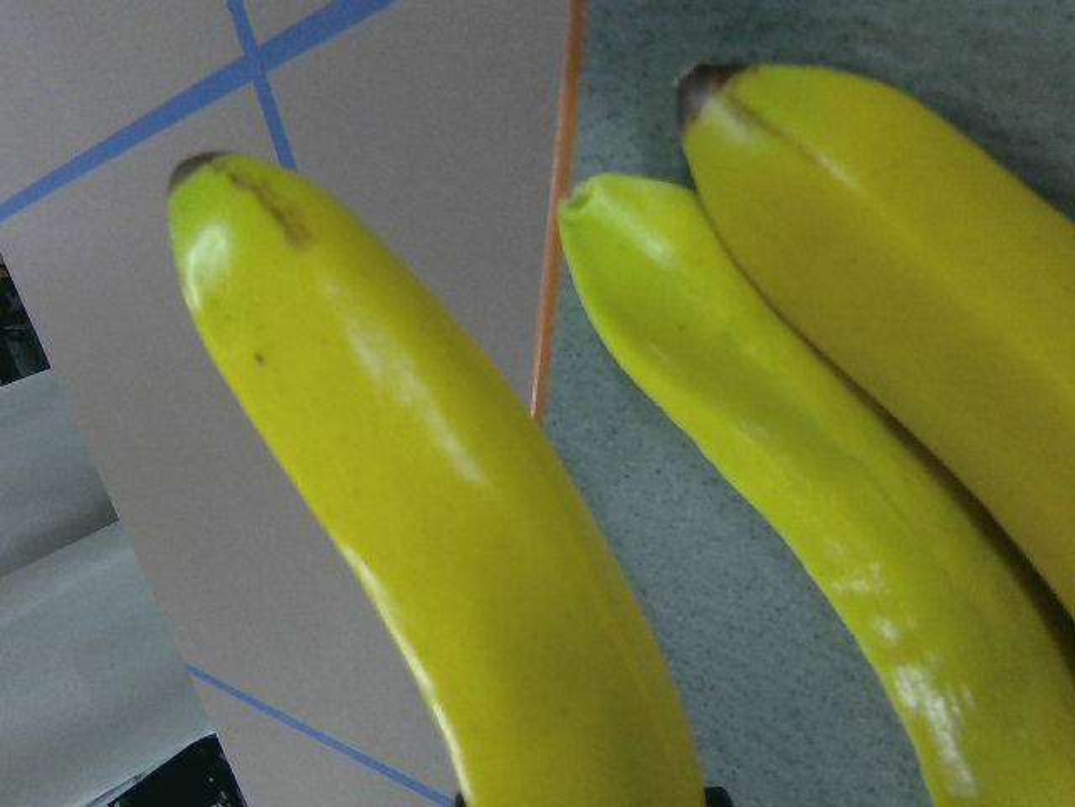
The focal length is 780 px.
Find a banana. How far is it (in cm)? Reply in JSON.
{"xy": [449, 505], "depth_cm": 11.2}
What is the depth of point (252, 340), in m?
0.122
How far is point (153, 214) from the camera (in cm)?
41.0
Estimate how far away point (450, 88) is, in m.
0.253
